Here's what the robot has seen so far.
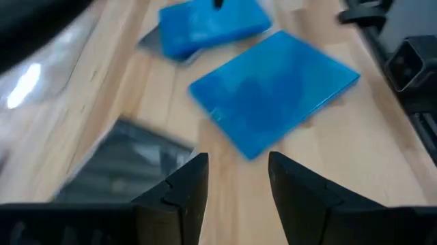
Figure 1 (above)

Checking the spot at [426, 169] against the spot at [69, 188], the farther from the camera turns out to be the spot at [69, 188].
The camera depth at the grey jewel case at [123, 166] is 26 cm.
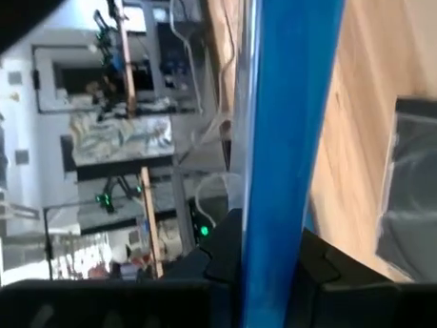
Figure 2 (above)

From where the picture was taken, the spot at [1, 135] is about 395 cm away.
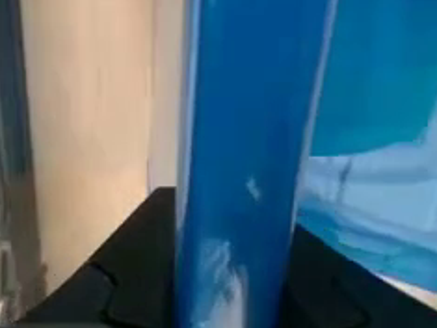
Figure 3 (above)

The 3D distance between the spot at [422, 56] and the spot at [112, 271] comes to 16 cm.
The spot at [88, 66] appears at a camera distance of 27 cm.
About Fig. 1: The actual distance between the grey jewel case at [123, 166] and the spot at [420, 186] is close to 32 cm.
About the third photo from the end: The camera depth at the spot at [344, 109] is 27 cm.
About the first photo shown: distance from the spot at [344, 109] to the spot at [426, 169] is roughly 10 cm
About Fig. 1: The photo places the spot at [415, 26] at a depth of 28 cm.
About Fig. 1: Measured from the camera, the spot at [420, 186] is 21 cm away.
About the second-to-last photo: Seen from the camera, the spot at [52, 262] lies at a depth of 367 cm.
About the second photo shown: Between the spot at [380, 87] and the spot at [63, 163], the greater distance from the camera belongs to the spot at [63, 163].
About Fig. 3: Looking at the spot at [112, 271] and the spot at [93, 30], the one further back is the spot at [93, 30].
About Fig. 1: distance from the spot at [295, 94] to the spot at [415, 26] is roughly 17 cm
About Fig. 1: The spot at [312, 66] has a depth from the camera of 31 cm.
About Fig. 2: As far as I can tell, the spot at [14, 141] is 395 cm from the camera.
